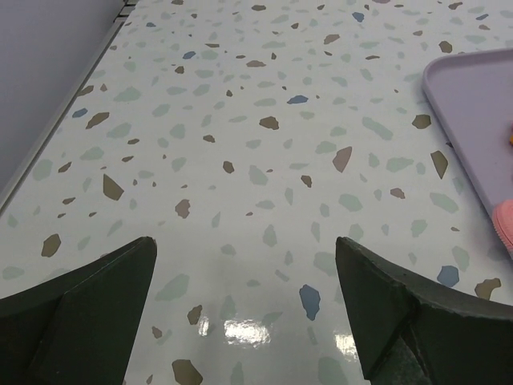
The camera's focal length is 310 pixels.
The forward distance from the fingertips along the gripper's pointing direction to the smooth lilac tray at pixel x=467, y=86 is 17.5cm.
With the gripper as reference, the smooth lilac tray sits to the right.
